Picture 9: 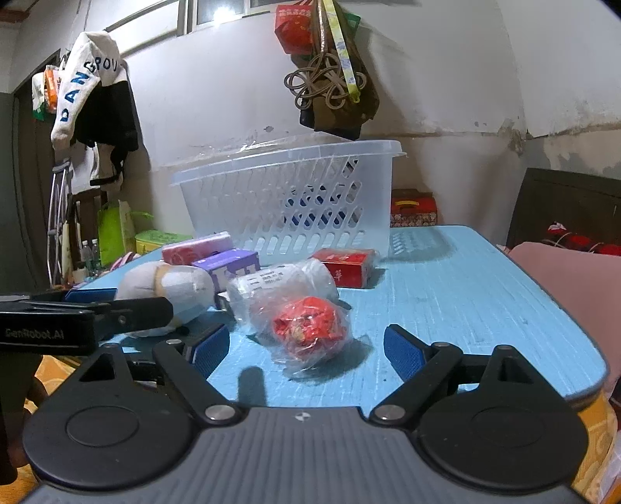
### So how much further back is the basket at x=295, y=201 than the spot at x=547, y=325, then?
0.157 metres

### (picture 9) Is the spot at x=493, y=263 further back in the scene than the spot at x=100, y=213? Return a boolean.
False

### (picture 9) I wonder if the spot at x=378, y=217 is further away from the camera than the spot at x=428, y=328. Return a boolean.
True

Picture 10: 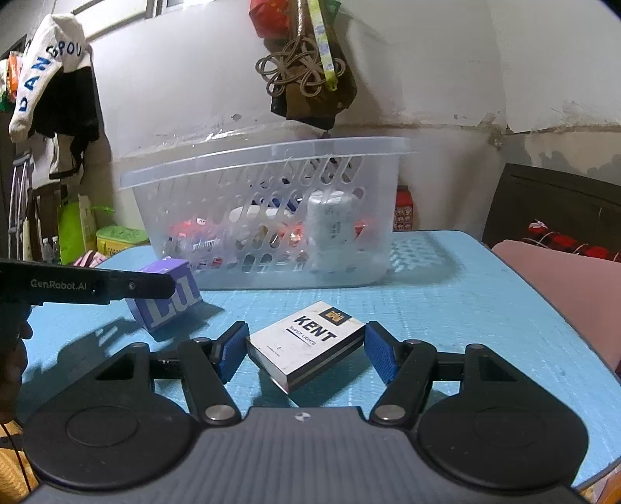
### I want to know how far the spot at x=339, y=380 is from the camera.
0.152 metres

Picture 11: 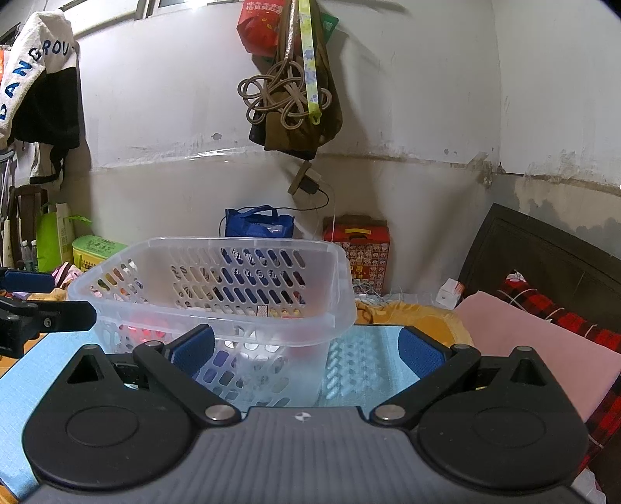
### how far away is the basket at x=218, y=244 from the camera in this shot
0.368 metres

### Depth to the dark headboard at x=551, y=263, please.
0.679 metres

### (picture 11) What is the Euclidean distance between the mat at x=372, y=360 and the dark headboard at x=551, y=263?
0.795 metres

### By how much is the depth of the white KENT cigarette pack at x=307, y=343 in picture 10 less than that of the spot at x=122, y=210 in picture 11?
0.934 metres

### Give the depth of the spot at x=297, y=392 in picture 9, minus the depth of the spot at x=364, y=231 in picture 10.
-0.099 metres

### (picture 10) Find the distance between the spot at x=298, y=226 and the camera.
0.240 metres

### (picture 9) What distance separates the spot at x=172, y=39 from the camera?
1.015 metres

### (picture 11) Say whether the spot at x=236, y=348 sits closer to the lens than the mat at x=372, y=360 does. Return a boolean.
True

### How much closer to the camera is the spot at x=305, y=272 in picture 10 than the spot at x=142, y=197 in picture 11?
0.788 metres

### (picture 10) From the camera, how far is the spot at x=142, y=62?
0.902 metres

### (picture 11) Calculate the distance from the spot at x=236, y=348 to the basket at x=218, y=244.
0.190 metres

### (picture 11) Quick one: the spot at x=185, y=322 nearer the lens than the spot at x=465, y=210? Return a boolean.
True

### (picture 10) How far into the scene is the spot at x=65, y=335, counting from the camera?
0.202 metres

